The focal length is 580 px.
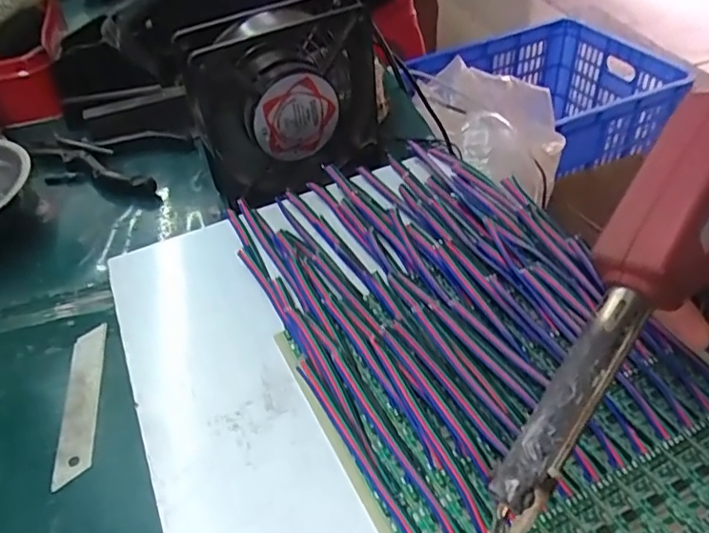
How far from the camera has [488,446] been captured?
0.238 metres

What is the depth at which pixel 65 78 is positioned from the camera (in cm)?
49.6

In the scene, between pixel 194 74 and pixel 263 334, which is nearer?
pixel 263 334

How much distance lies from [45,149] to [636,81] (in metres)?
1.229

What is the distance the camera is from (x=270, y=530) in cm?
21.9

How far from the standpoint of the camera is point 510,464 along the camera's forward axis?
7.24 inches

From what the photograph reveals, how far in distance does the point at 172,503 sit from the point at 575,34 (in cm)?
156.7

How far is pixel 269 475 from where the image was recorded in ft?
0.774

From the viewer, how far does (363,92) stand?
42.5cm

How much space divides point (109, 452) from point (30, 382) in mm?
73

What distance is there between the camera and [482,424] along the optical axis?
0.244 m

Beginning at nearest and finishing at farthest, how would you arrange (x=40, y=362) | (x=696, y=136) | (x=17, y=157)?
(x=696, y=136)
(x=40, y=362)
(x=17, y=157)

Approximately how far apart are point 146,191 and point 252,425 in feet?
0.821

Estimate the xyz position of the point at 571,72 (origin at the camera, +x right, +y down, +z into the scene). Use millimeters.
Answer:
(558, -498, 1528)

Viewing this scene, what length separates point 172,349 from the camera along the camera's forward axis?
28.6 cm

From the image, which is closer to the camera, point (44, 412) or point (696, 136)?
point (696, 136)

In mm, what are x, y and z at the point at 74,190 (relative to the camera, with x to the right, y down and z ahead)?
(-218, -59, 451)

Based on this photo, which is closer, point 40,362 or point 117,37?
point 40,362

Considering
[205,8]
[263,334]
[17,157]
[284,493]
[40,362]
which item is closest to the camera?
[284,493]

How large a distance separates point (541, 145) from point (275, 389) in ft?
2.145

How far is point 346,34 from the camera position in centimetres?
37.5

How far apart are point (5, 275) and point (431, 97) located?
564 millimetres

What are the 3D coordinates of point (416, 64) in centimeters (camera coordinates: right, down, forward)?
(14.6, -47.6, 138.7)
